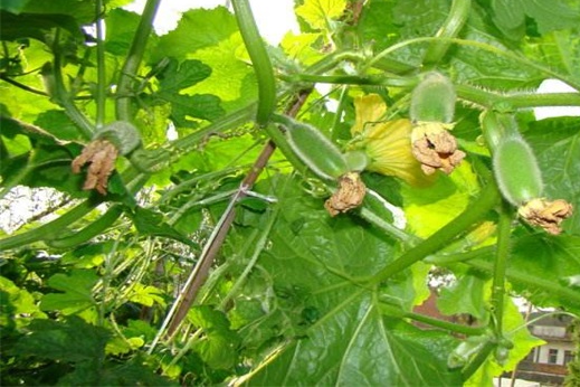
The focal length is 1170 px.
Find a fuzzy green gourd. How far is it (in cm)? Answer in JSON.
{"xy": [315, 150], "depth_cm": 75.1}
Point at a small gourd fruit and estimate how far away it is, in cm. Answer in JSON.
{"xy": [434, 124], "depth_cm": 71.5}
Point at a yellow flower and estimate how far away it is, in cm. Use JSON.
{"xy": [386, 141], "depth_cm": 81.1}
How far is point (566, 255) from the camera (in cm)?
96.2
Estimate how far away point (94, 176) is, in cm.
69.5
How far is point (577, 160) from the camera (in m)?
0.93
